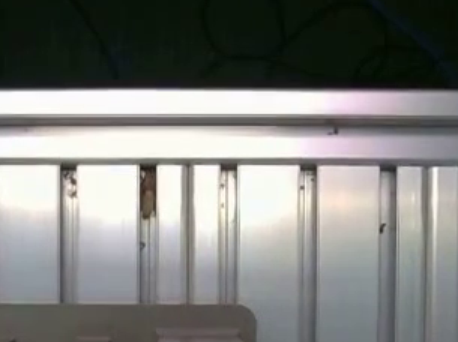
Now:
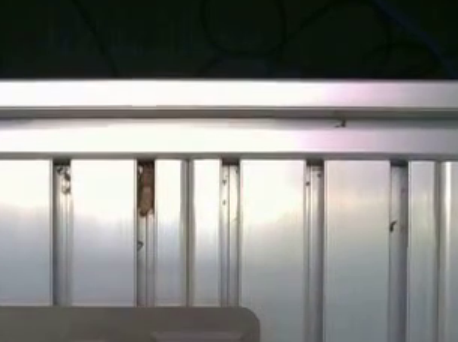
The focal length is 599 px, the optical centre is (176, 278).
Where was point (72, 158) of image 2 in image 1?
[78, 163]
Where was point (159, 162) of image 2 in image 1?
[161, 167]
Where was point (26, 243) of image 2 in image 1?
[34, 244]
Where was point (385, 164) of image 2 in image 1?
[375, 169]
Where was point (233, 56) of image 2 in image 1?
[233, 58]
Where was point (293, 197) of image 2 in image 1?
[288, 200]
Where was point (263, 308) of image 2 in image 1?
[259, 306]
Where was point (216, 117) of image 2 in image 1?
[215, 125]
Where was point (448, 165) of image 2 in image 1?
[435, 170]
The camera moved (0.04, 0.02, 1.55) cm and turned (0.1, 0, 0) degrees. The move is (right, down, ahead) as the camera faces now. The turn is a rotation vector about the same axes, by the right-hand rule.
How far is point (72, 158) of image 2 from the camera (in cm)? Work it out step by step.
Same point in image 1: (78, 163)
Lens distortion: small
Corrected for the turn = (78, 163) rotated by (-0.1, 0, 0) degrees = (78, 164)
Shift in x = 78 − 72 = 6 px, too small to triangulate
Estimated depth ≈ 28.4 cm
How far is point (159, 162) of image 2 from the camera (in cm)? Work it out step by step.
Same point in image 1: (161, 167)
Lens distortion: small
Corrected for the turn = (161, 167) rotated by (-0.1, 0, 0) degrees = (161, 168)
Shift in y = 168 − 162 = 6 px, too small to triangulate
Estimated depth ≈ 28.3 cm
